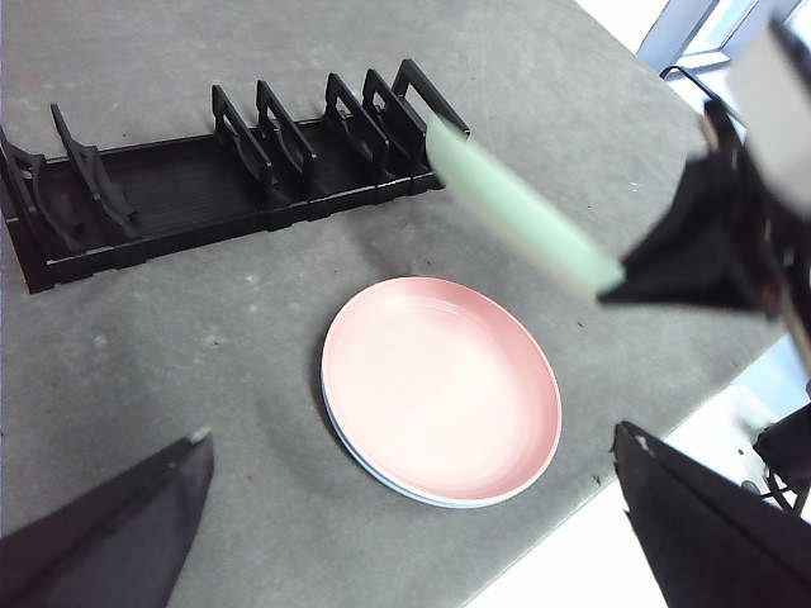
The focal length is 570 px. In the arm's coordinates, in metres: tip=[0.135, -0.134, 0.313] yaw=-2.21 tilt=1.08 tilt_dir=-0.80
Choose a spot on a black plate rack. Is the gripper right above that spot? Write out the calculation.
Black plate rack: at (89, 212)
Where the gripper would land: below the picture
Gap right in the picture: about -0.198 m
Gap up in the picture: about 0.301 m
Picture right, in the arm's axes = (cos(yaw), sin(yaw)) = (cos(-2.21), sin(-2.21)) = (-0.597, -0.803)
Picture up, in the arm's axes = (-sin(yaw), cos(yaw)) = (0.803, -0.597)
Move = gap right * picture right + gap up * picture up = -0.198 * (-0.597, -0.803) + 0.301 * (0.803, -0.597) = (0.360, -0.021) m
New position = tip + move = (0.135, -0.134) + (0.360, -0.021) = (0.495, -0.155) m
Distance to move = sqrt(0.360^2 + (-0.021)^2) = 0.361 m
Lined up (within 0.02 m)? 0.361 >= 0.02, so no
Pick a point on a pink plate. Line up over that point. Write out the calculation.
Pink plate: at (440, 386)
Where the gripper would land: below the picture
Gap right in the picture: about 0.103 m
Gap up in the picture: about 0.203 m
Picture right, in the arm's axes = (cos(yaw), sin(yaw)) = (cos(-2.21), sin(-2.21)) = (-0.597, -0.803)
Picture up, in the arm's axes = (-sin(yaw), cos(yaw)) = (0.803, -0.597)
Move = gap right * picture right + gap up * picture up = 0.103 * (-0.597, -0.803) + 0.203 * (0.803, -0.597) = (0.102, -0.204) m
New position = tip + move = (0.135, -0.134) + (0.102, -0.204) = (0.237, -0.338) m
Distance to move = sqrt(0.102^2 + (-0.204)^2) = 0.228 m
Lined up before moving (within 0.02 m)? 0.228 >= 0.02, so no
